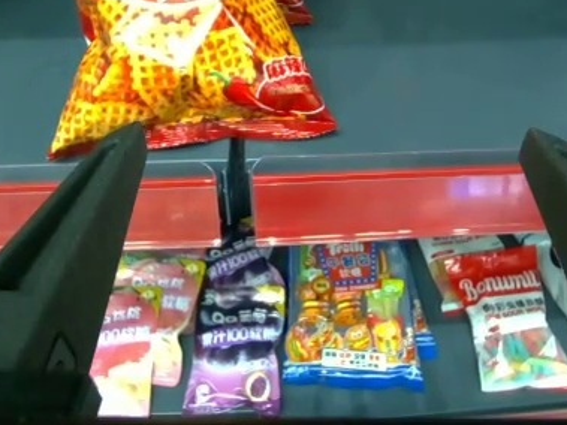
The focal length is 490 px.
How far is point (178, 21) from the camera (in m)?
0.240
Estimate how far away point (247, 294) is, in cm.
62.9
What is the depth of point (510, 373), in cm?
56.8
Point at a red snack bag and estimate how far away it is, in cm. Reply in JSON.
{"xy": [495, 276], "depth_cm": 64.2}
